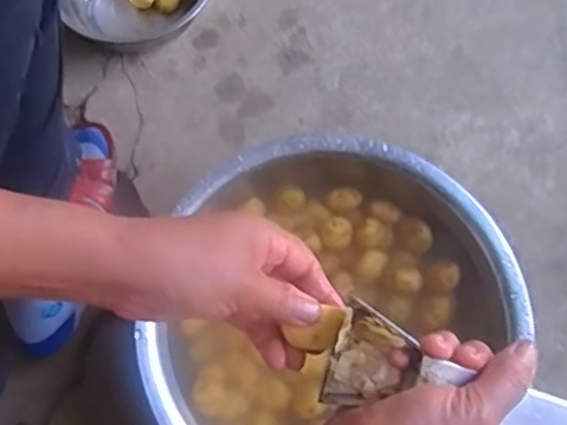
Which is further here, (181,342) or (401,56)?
(401,56)

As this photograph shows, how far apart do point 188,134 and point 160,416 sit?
0.314 m

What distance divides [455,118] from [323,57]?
16.5cm

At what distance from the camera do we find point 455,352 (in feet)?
1.279

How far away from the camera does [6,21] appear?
33.8 centimetres

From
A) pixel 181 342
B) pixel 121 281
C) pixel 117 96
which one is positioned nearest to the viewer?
pixel 121 281

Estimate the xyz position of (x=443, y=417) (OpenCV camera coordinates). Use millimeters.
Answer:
(79, 103, 356)

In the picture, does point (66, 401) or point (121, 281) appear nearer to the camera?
point (121, 281)

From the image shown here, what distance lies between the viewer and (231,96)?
0.757m

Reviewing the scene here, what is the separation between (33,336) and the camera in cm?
60.2

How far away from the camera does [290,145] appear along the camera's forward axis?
24.96 inches

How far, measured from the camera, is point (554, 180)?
2.557ft

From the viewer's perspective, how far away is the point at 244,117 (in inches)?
29.50

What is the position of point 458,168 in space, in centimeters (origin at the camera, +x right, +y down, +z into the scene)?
(19.2, -5.0, 76.7)

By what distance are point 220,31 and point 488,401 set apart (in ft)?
1.791

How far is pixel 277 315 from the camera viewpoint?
370 millimetres

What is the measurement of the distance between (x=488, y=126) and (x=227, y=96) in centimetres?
29.7

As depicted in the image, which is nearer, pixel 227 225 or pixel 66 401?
pixel 227 225

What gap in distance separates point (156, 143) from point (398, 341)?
0.436 meters

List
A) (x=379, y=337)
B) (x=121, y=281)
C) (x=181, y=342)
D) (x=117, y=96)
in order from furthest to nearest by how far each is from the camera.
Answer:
(x=117, y=96) → (x=181, y=342) → (x=379, y=337) → (x=121, y=281)

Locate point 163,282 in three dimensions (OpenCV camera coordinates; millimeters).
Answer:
(-61, 35, 335)

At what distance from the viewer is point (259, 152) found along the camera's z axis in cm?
62.7

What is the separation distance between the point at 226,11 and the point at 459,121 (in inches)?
11.72
